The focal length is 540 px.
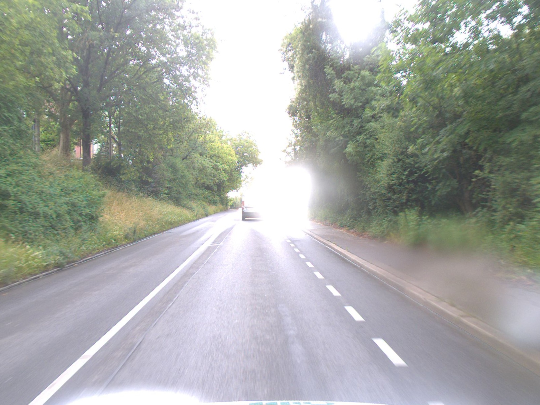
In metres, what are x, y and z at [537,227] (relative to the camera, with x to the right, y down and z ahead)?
(4.97, 0.45, 10.17)

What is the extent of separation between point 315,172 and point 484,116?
20749mm

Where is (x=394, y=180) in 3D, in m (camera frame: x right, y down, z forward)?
(4.14, -0.70, 18.12)

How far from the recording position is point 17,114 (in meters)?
18.6

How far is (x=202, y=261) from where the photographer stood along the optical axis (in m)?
14.1

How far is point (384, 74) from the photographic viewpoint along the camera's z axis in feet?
46.4

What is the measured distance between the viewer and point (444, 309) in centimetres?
757

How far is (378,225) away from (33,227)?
1183 centimetres

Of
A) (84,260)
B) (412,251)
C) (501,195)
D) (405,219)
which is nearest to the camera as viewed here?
(501,195)

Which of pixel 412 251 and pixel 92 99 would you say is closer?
pixel 412 251

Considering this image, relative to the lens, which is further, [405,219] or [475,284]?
[405,219]

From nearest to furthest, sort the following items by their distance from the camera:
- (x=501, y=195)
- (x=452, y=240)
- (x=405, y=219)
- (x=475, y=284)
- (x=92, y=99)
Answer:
(x=475, y=284) < (x=501, y=195) < (x=452, y=240) < (x=405, y=219) < (x=92, y=99)

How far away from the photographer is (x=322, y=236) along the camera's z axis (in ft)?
75.5

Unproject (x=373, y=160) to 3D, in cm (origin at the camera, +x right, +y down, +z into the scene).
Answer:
(383, -149, 2020)

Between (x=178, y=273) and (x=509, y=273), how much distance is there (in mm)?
6656

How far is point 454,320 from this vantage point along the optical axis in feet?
23.6

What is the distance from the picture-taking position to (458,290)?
8802 mm

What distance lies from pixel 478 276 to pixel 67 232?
12289 mm

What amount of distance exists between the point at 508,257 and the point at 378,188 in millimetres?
9932

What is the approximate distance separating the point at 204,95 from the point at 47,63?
62.5 feet

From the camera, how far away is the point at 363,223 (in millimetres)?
22947

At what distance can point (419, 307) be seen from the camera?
8.28 m

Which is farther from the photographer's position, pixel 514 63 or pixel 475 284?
pixel 514 63
